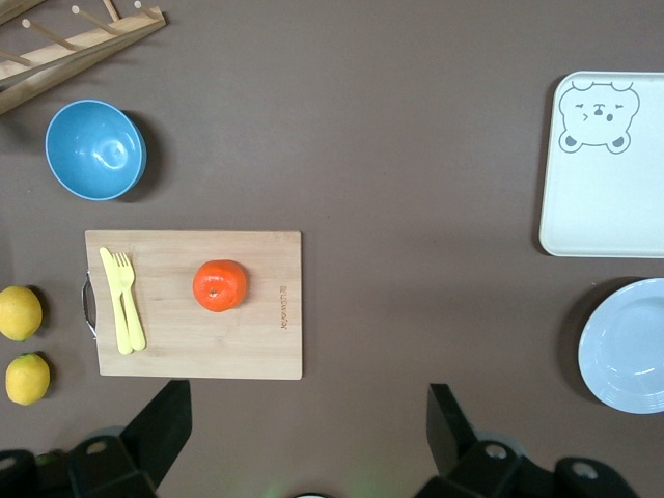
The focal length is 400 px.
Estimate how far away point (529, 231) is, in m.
0.614
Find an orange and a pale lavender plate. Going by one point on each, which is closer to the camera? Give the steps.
Orange: at (220, 285), depth: about 56.1 cm
Pale lavender plate: at (628, 348), depth: about 63.4 cm
Depths: 56.1 < 63.4
Closer to the camera: orange
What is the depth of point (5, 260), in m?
0.630
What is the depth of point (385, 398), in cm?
66.2
